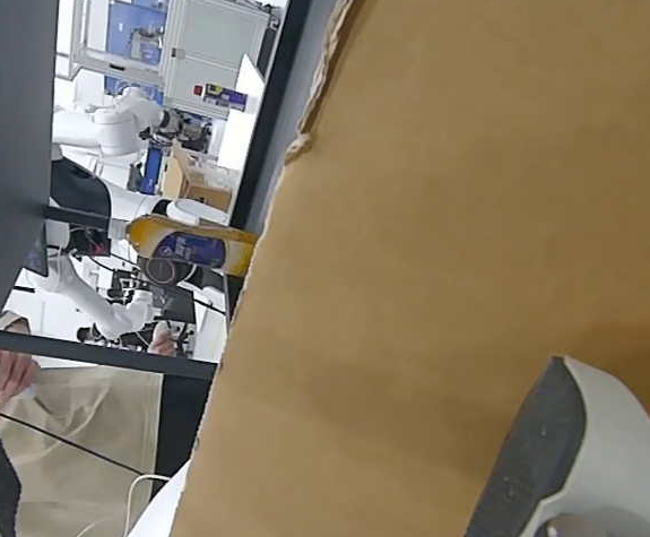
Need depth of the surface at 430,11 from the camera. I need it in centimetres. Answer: 10 centimetres
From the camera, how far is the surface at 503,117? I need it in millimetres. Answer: 104 millimetres
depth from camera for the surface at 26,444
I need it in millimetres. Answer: 788 millimetres
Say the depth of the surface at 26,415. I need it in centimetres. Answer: 81 centimetres
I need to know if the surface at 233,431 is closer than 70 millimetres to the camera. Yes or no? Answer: No
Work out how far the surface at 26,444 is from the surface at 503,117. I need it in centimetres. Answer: 90 centimetres
